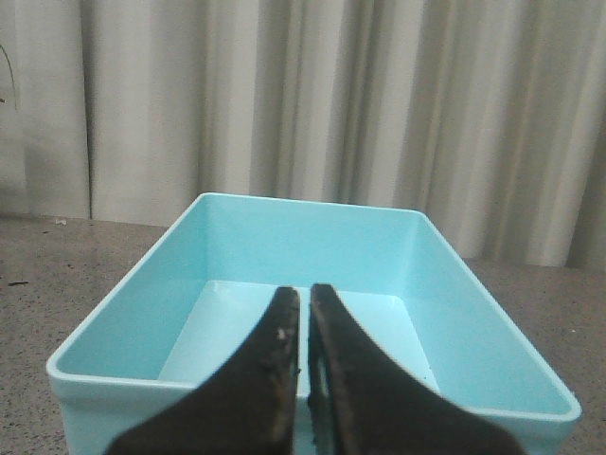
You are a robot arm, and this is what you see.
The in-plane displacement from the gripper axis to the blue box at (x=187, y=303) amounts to 10 cm left and 16 cm down.
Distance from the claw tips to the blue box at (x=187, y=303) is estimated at 34 cm.
